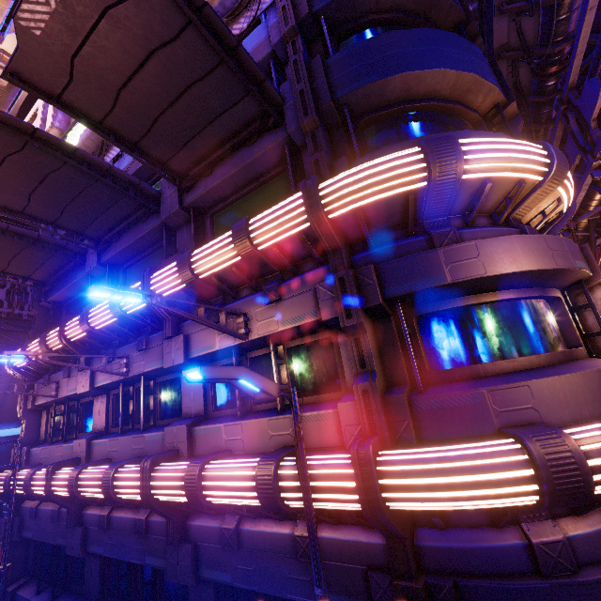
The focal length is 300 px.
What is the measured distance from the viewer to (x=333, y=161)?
22.4 feet

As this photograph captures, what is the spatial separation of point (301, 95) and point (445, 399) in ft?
23.1

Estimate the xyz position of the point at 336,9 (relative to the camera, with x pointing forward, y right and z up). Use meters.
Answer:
(7.58, 0.91, 7.33)

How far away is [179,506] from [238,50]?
33.0ft

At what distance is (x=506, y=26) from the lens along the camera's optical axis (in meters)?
8.97

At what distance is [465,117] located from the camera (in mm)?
7328

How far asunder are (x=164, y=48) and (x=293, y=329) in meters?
6.24

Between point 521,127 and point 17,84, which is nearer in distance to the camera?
point 17,84

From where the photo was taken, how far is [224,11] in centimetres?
882

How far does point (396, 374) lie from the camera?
17.6ft

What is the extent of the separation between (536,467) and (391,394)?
1.91 m

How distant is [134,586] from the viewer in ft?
27.3

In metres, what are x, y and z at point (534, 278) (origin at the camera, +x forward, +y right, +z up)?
(5.27, 4.11, 0.39)

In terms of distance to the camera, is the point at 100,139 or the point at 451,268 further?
the point at 100,139

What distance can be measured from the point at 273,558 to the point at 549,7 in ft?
48.2

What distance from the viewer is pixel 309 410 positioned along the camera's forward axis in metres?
5.77

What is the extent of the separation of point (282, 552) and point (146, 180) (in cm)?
1268

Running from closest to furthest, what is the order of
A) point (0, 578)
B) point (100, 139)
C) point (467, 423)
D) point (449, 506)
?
point (449, 506) → point (467, 423) → point (0, 578) → point (100, 139)

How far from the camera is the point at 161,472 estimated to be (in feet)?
21.1

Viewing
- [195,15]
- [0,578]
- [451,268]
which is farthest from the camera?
[0,578]

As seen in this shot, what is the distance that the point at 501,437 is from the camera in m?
4.16

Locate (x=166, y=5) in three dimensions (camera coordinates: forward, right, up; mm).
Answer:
(5410, -2409, 5317)

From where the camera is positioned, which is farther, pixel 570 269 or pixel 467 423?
pixel 570 269
